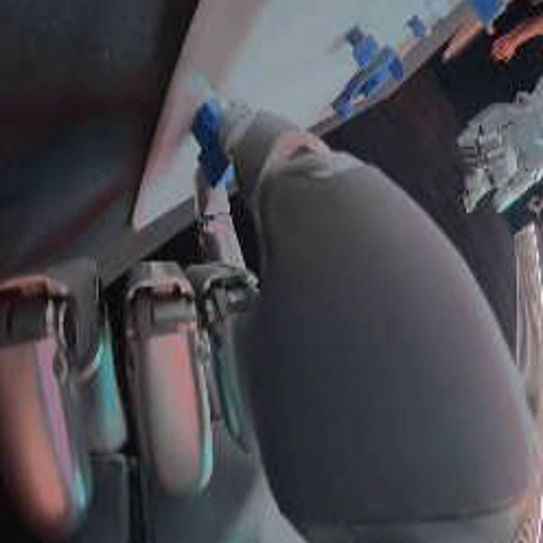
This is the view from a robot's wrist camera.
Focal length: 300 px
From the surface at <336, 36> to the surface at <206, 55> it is 8 cm.
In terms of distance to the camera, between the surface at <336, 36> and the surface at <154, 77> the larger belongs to the surface at <336, 36>.
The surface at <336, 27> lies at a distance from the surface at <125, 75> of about 9 cm.
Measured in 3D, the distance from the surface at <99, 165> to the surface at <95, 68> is 5 cm.
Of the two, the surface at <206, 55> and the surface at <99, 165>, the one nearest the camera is the surface at <206, 55>.
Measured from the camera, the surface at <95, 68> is 7 cm away.
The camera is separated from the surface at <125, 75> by 8 cm.
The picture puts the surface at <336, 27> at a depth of 11 cm.
